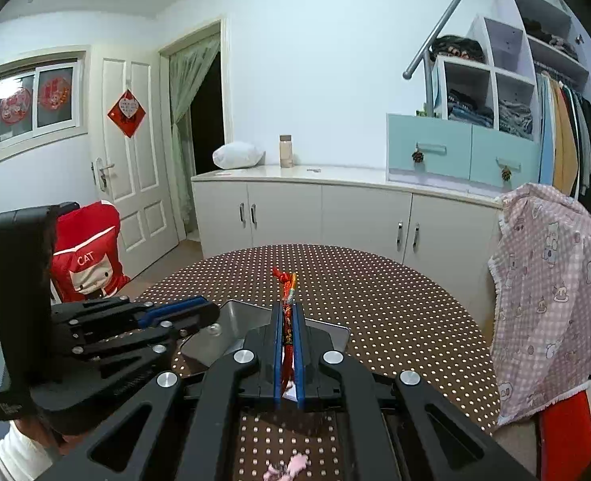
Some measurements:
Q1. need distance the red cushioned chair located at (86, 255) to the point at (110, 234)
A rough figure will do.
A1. about 14 centimetres

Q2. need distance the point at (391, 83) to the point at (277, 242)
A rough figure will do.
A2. about 107 centimetres

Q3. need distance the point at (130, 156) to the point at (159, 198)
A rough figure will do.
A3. about 53 centimetres

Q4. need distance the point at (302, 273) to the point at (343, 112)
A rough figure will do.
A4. about 116 centimetres

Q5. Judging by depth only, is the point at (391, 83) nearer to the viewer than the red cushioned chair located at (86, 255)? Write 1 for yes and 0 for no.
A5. 0

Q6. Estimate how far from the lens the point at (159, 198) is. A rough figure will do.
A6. about 203 centimetres

